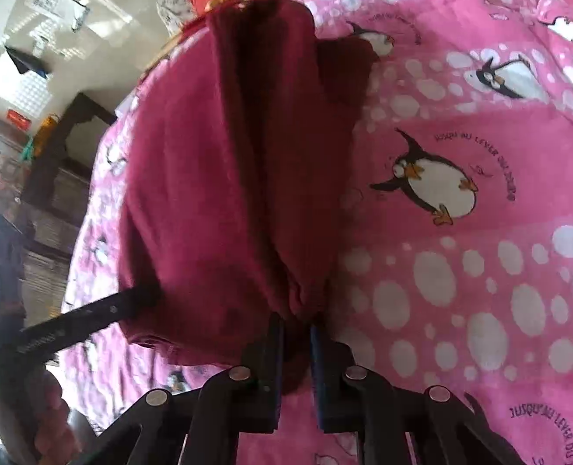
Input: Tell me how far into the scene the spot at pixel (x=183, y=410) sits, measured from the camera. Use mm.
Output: 62 millimetres.
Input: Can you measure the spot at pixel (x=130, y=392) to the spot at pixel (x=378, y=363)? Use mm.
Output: 229 millimetres.
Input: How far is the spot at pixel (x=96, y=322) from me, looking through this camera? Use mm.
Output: 131 millimetres.
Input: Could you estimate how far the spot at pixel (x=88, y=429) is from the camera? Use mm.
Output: 223 millimetres.
